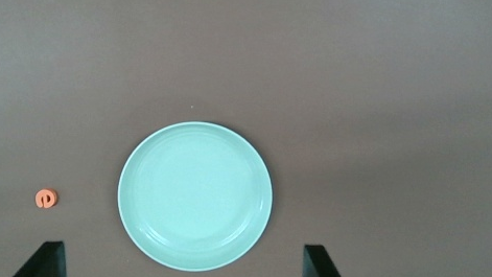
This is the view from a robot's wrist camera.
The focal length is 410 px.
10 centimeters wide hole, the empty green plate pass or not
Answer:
No.
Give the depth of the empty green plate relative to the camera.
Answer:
54.2 centimeters.
